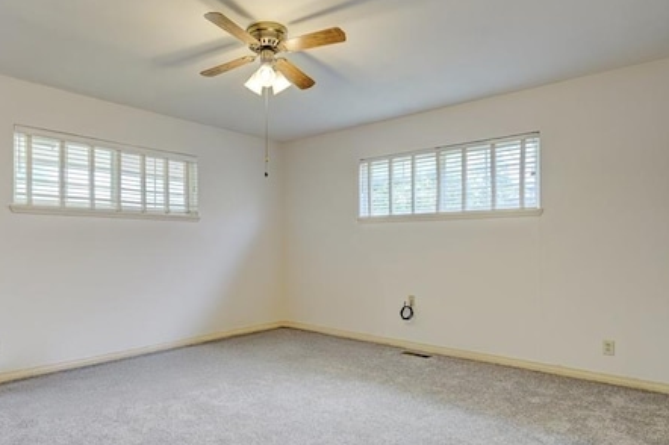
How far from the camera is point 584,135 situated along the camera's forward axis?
4153mm

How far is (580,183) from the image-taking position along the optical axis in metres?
4.17

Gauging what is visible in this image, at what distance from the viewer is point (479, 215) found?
4.66 m

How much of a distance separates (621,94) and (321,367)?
328cm

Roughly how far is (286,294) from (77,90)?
3.48m

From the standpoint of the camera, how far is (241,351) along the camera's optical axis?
4659mm

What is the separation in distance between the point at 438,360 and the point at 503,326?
67 centimetres

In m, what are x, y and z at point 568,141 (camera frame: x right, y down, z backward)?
(1.93, -0.67, -4.23)

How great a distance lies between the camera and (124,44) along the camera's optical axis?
10.1 feet

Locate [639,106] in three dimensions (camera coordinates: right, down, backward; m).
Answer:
(2.30, -0.87, -3.93)

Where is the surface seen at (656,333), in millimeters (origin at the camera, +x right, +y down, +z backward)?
(2382, 845, -3804)

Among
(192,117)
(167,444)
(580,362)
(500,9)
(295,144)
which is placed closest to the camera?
(167,444)

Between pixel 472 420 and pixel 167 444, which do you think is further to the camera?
pixel 472 420

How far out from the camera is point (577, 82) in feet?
13.7

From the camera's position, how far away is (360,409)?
3.11m

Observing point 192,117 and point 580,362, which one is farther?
point 192,117

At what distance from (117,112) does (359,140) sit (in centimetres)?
265

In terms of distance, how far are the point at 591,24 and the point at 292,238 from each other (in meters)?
3.89

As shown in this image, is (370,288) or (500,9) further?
(370,288)

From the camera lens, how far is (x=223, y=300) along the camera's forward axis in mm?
5356

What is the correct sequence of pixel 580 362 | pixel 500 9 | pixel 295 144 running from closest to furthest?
pixel 500 9 < pixel 580 362 < pixel 295 144

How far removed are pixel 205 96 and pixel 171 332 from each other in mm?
2451

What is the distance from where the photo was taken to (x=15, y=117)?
3637 mm
